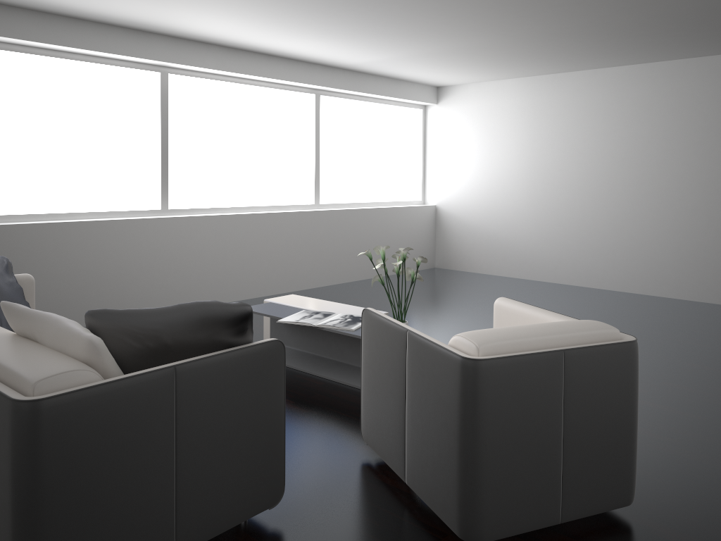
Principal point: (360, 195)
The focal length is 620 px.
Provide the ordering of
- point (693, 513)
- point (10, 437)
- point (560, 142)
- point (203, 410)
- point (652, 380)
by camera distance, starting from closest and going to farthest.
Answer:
point (10, 437)
point (203, 410)
point (693, 513)
point (652, 380)
point (560, 142)

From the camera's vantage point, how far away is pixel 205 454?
2.01 meters

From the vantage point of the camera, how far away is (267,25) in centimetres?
514

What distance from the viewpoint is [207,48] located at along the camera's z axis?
231 inches

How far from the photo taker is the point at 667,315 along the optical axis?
5.72 meters

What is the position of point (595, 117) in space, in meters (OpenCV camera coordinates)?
(2.68, -0.89, 7.06)

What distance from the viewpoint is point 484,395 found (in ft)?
6.58

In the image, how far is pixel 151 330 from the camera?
207 cm

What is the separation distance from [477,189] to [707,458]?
551cm

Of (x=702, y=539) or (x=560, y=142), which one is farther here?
(x=560, y=142)

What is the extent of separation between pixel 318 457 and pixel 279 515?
0.49 m

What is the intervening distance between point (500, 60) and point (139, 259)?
415 cm

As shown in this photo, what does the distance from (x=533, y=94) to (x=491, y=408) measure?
20.1 ft

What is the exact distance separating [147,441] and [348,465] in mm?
1108

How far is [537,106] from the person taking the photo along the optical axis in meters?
7.54

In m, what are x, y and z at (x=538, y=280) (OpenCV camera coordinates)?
(2.17, 1.03, 7.58)

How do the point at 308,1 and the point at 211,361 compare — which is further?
the point at 308,1

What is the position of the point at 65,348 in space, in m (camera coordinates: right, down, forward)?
(-0.91, 0.47, 1.91)

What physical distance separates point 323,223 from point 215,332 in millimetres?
4949

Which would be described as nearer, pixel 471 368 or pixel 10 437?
pixel 10 437

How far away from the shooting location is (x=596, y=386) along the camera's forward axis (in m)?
2.18

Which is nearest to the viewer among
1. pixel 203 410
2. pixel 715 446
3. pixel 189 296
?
pixel 203 410

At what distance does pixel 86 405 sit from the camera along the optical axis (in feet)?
5.59
